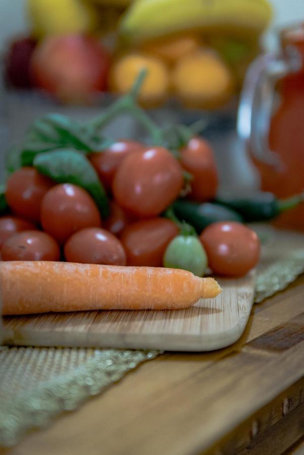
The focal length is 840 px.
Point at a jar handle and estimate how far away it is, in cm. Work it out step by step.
Position in the image: (263, 102)
Opposite edges: (253, 154), (273, 54)
Apparent size = √((273 − 253)² + (154 − 54)²) = 102 px
Physical size ≈ 8.7 cm
Depth = focal length × physical size ÷ apparent size = 840 × 8.7 ÷ 102 = 71.6 cm
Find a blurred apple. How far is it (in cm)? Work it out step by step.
Position in the image: (70, 66)
Opposite edges: (31, 62), (108, 70)
Apparent size = √((108 − 31)² + (70 − 62)²) = 77 px
Physical size ≈ 7.1 cm
Depth = focal length × physical size ÷ apparent size = 840 × 7.1 ÷ 77 = 77.5 cm
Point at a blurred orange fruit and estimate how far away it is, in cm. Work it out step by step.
Position in the image: (202, 80)
Opposite edges: (176, 63), (230, 96)
Apparent size = √((230 − 176)² + (96 − 63)²) = 63 px
Physical size ≈ 5.9 cm
Depth = focal length × physical size ÷ apparent size = 840 × 5.9 ÷ 63 = 78.7 cm
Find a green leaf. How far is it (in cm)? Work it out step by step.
Position in the image: (59, 138)
Opposite edges: (25, 140), (112, 141)
Apparent size = √((112 − 25)² + (141 − 140)²) = 87 px
Physical size ≈ 6.1 cm
Depth = focal length × physical size ÷ apparent size = 840 × 6.1 ÷ 87 = 58.9 cm
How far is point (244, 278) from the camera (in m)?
0.558
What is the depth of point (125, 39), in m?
0.795
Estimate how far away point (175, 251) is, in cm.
53.5
